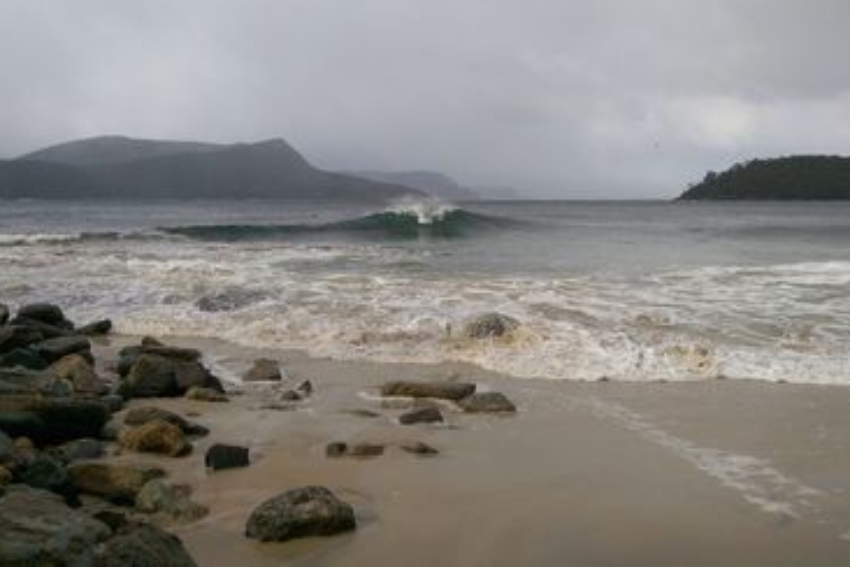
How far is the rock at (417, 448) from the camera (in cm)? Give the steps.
Opposite edges: (400, 446), (438, 450)
Physical size ≈ 31.0 cm
Size in pixels = sqrt((438 - 400)^2 + (450 - 446)^2) = 38 px
Focal length ≈ 900 px
Distance = focal length * physical size / size in pixels = 900 * 31.0 / 38 = 734.2 cm
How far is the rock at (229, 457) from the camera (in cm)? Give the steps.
Opposite edges: (203, 456), (250, 456)
Physical size ≈ 35.6 cm
Size in pixels = 250 - 203 = 47 px
Distance = focal length * physical size / size in pixels = 900 * 35.6 / 47 = 681.7 cm
